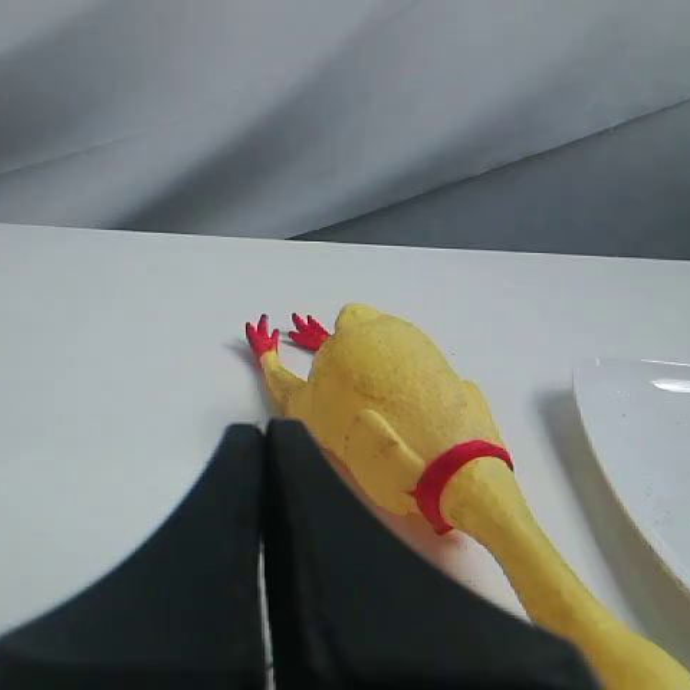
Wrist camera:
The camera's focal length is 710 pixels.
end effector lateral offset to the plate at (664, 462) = Right: 23 centimeters
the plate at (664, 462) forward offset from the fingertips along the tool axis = 25 centimeters
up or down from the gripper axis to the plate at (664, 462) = Down
